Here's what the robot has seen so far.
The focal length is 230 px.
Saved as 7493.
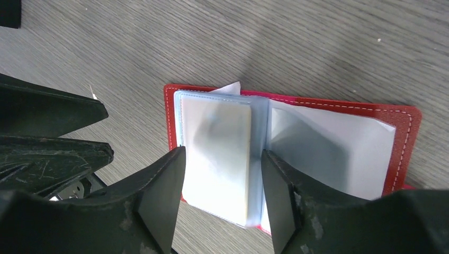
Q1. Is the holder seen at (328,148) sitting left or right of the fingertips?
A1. right

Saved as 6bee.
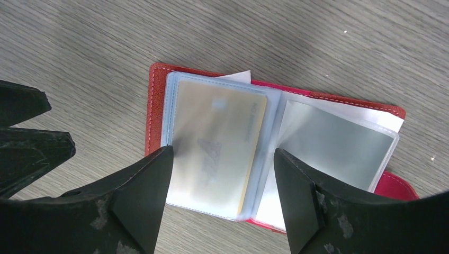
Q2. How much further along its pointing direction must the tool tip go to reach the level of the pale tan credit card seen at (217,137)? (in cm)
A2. 0.6 centimetres

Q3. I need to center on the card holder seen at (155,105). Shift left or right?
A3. left

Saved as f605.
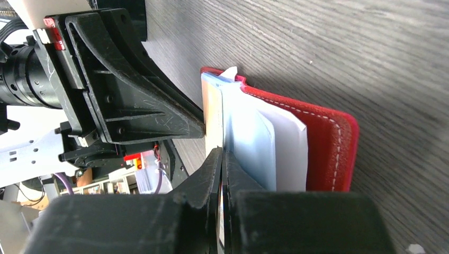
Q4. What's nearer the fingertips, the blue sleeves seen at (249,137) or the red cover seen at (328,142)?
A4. the blue sleeves

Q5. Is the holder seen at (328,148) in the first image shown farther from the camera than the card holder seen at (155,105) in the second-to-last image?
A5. no

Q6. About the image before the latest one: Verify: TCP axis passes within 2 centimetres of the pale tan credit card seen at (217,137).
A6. yes

